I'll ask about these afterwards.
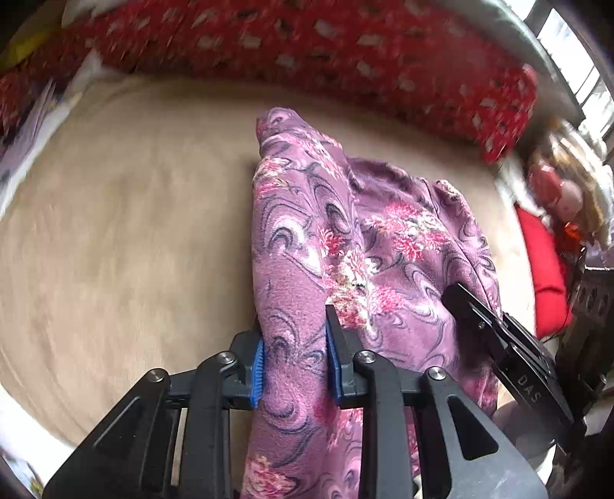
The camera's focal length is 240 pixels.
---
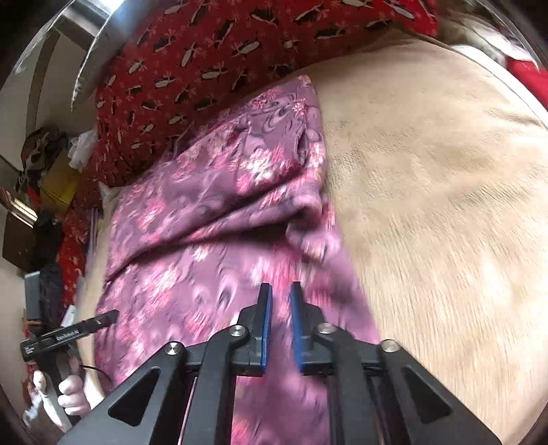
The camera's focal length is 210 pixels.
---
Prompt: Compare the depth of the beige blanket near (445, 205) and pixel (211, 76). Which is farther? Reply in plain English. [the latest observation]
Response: As for the beige blanket near (445, 205) and pixel (211, 76), the farther away is pixel (211, 76).

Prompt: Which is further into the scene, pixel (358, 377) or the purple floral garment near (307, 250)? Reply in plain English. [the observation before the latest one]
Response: Of pixel (358, 377) and the purple floral garment near (307, 250), the one sitting further away is the purple floral garment near (307, 250).

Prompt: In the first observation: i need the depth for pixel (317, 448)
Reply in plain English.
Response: The distance from the camera to pixel (317, 448) is 6.8 centimetres.

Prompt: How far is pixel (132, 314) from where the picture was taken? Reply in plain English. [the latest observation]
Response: Pixel (132, 314) has a depth from the camera of 17.5 centimetres.

